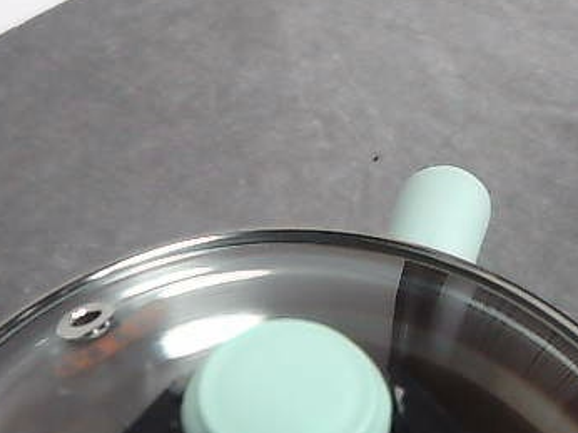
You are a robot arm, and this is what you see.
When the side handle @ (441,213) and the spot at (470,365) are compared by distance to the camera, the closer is the spot at (470,365).
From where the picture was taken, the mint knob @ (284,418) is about 104 mm away.
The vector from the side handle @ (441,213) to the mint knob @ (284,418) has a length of 153 mm.
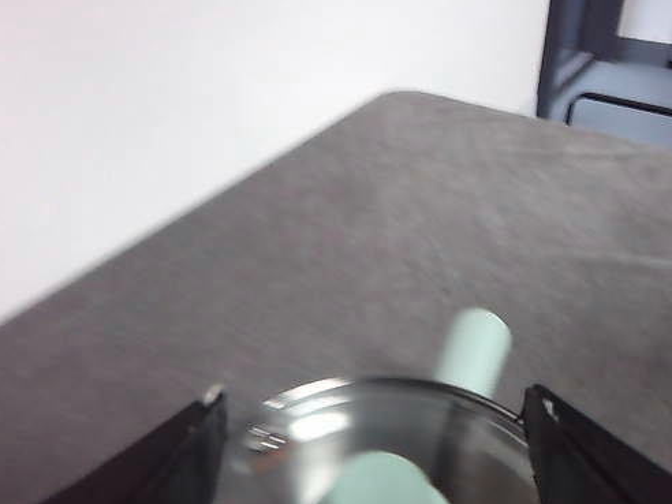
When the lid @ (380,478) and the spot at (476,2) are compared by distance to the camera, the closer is the lid @ (380,478).
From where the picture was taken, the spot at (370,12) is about 803 mm away.
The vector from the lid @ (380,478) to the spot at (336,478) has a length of 13 mm.
